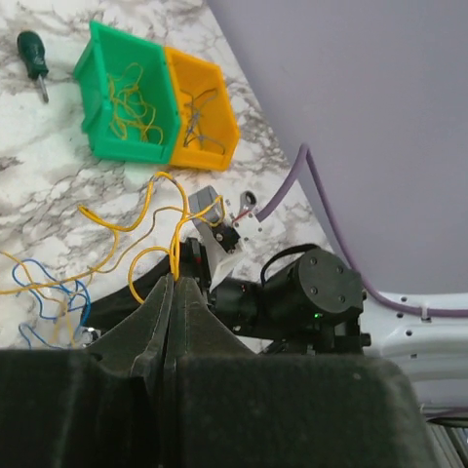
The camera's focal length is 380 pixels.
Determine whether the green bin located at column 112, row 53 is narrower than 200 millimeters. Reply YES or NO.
YES.
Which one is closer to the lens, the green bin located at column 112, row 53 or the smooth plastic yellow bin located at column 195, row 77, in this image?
The green bin.
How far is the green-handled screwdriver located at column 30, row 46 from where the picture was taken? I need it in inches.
About 19.8 inches.
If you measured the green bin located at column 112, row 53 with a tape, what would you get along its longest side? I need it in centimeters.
About 18.7 centimeters.
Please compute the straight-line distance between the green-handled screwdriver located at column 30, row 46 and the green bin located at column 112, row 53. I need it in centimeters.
About 11.5 centimeters.
